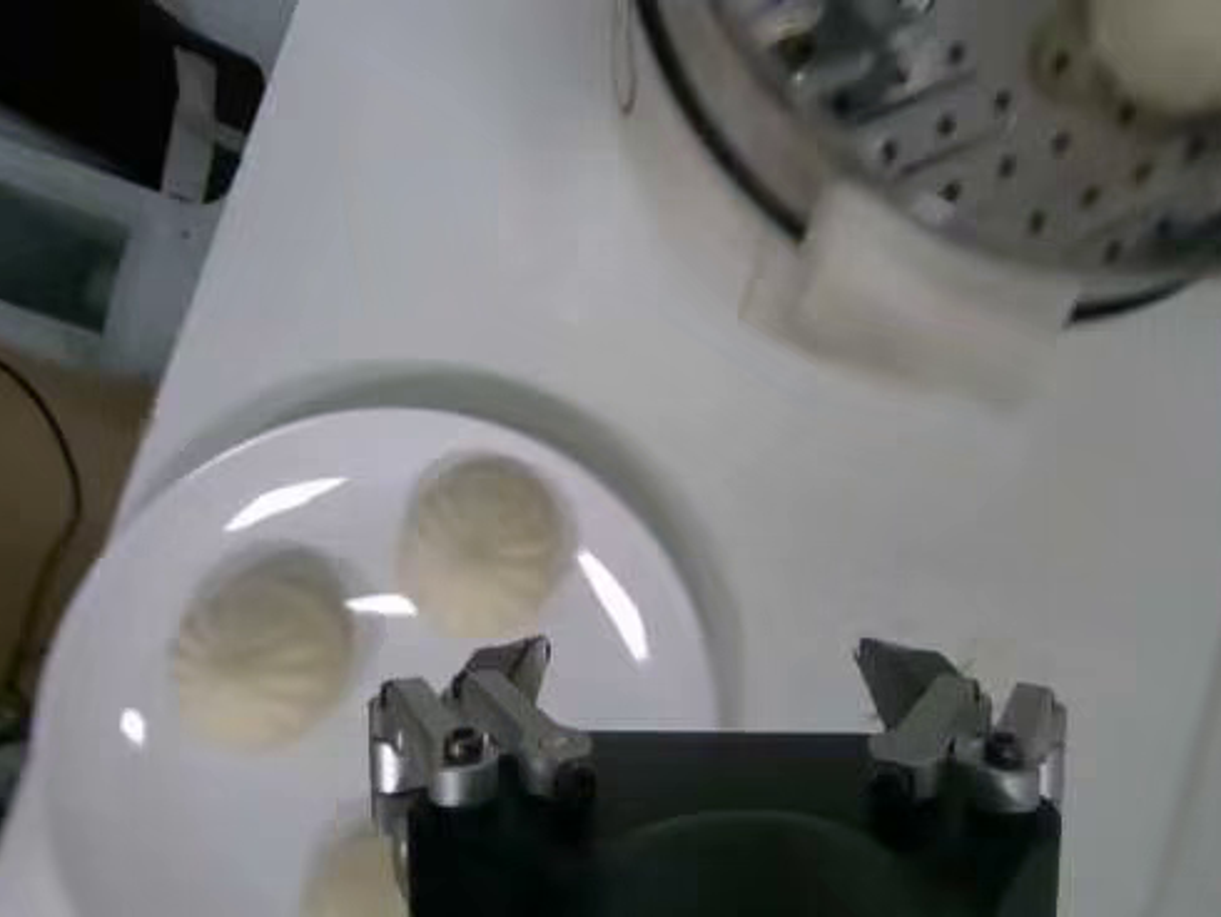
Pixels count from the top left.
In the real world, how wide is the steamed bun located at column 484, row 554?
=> For the steamed bun located at column 484, row 554, the width is 7.6 cm.
